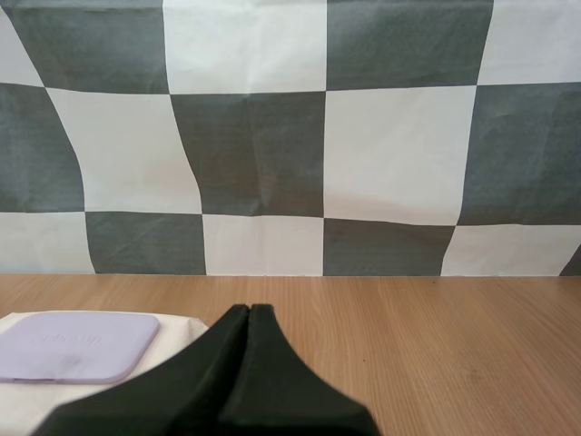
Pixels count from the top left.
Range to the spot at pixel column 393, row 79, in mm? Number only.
353

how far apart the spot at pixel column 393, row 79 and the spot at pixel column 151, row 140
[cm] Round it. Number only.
27

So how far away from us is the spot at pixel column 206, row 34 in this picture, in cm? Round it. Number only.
34

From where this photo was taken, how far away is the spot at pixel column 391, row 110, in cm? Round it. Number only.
37

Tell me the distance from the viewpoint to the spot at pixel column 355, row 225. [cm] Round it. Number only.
44

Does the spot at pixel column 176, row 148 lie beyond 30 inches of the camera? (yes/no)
no

